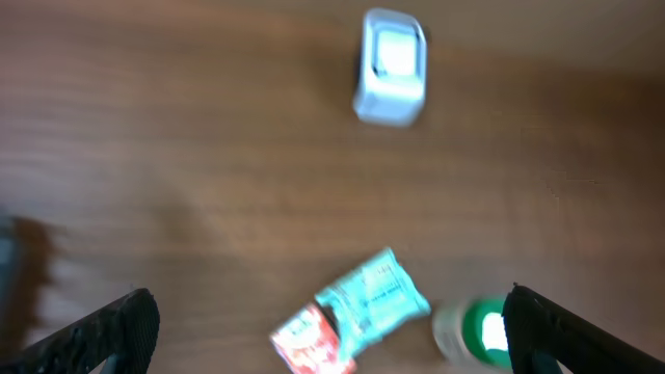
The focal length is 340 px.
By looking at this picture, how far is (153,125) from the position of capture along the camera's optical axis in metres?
0.419

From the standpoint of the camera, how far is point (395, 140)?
0.496 meters

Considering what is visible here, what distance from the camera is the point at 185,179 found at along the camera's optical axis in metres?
0.402

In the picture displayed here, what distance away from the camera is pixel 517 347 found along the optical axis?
0.087 meters

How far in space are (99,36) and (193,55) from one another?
122 millimetres

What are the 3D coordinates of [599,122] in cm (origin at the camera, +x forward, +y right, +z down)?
(62.5, 49.4, -12.3)

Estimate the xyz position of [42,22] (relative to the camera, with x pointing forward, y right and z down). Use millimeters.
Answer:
(437, -383, -216)

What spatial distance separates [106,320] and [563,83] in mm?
786

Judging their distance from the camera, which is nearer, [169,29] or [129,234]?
[129,234]

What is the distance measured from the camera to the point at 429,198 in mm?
470

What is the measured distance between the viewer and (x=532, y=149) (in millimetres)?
556

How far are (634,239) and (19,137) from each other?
859mm

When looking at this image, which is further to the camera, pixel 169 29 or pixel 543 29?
pixel 543 29

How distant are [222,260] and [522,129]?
51.4 centimetres

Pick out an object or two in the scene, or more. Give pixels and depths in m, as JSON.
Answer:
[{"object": "teal packet", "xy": [371, 299], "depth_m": 0.377}, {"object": "scanner", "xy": [392, 68], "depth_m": 0.455}]

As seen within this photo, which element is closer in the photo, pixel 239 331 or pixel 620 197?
pixel 239 331

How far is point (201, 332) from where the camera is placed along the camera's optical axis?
0.342 meters

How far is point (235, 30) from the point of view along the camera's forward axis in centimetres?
50.6
